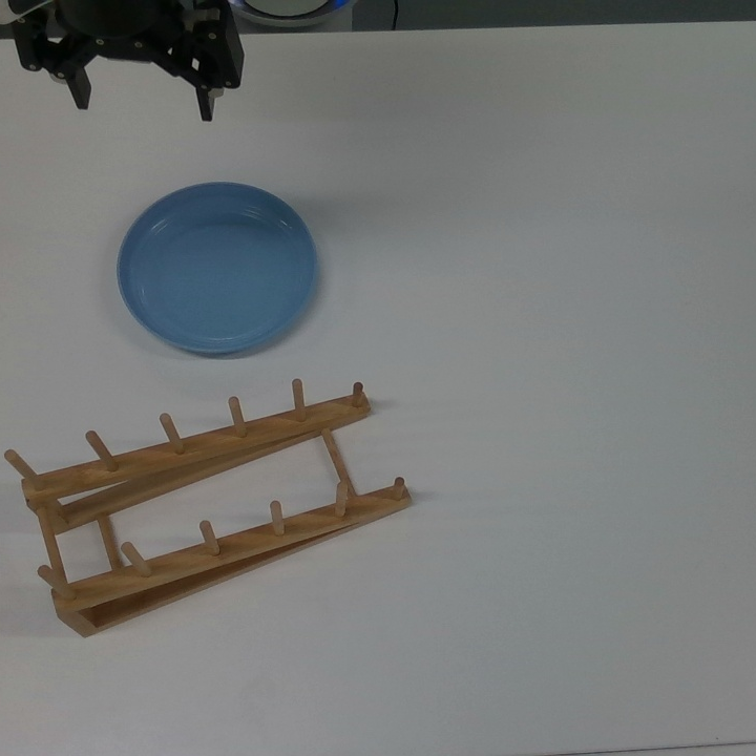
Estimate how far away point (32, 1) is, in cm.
51.3
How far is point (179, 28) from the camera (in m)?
0.612
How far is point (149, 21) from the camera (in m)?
0.582
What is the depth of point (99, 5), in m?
0.556
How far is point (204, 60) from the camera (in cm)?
66.2
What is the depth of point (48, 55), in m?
0.654
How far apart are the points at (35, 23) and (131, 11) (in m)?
0.094
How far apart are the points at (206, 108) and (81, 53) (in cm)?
9.7
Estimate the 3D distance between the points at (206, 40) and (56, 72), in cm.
12.2
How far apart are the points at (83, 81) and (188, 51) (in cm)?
9.6
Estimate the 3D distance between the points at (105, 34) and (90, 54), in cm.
5.7
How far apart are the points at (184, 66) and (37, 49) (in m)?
0.100
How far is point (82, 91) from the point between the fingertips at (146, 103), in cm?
4.7
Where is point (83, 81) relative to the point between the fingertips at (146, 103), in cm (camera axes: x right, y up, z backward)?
-4.2, 1.1, 1.7
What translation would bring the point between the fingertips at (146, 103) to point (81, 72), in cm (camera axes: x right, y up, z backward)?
-4.2, 1.6, 2.2
